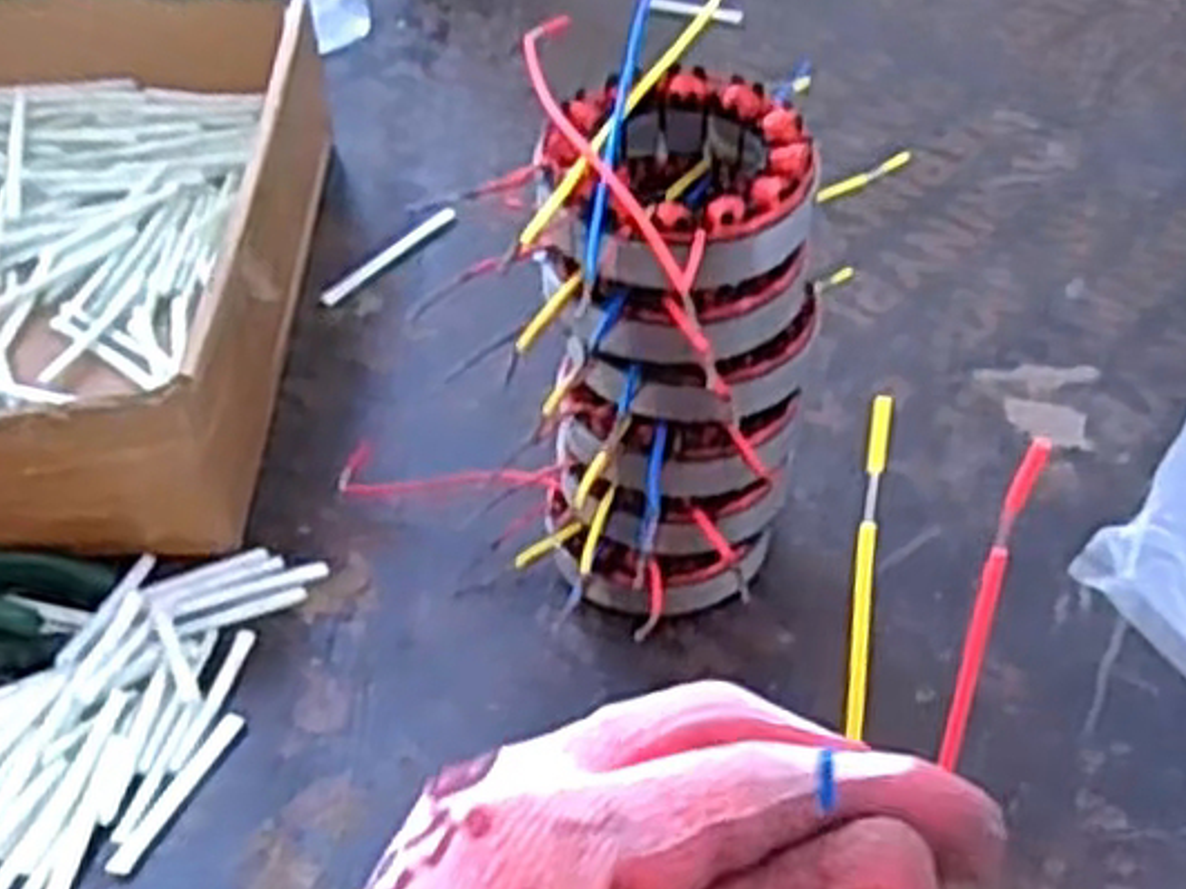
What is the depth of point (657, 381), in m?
0.469
